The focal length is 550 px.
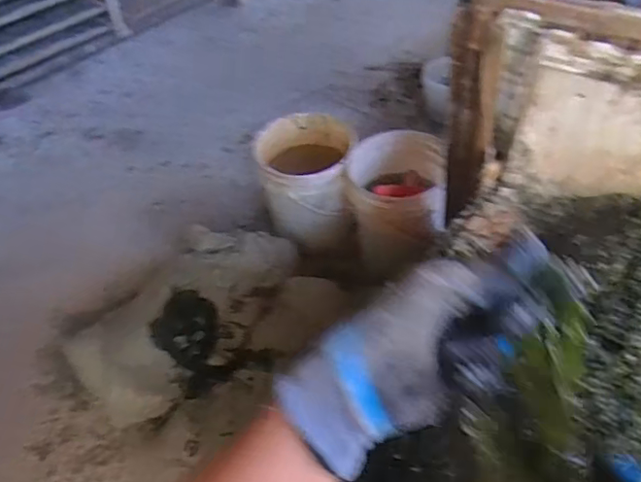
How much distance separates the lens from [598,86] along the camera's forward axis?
0.830 meters

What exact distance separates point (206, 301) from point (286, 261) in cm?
33.2

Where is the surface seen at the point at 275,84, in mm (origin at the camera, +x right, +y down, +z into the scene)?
(-228, -791, 2797)

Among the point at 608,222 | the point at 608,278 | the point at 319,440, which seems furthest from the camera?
the point at 608,222

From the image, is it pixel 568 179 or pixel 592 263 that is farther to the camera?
pixel 568 179

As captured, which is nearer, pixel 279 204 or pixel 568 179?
pixel 568 179

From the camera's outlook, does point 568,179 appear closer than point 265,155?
Yes

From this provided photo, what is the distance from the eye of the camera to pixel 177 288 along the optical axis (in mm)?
1441

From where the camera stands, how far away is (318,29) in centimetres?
272.7

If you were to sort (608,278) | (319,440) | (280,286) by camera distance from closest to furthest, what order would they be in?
1. (319,440)
2. (608,278)
3. (280,286)

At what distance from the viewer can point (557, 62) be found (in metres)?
0.817

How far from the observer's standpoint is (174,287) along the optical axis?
1445mm

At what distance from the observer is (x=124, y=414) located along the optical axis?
133.5cm

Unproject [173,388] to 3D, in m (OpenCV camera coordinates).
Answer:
(-0.359, 0.359, 1.354)

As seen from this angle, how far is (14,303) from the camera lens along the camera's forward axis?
176.7 centimetres

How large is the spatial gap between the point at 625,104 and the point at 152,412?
1184 mm

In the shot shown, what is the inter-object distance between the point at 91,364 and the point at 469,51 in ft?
4.321

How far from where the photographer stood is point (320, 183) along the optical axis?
162.0 centimetres

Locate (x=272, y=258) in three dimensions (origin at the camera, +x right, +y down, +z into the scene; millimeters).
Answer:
(-142, 50, 1635)

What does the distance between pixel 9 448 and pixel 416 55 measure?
2.154 meters

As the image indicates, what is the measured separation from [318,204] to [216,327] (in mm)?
511

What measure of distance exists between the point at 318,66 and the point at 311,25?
0.202m

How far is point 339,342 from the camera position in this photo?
0.307m
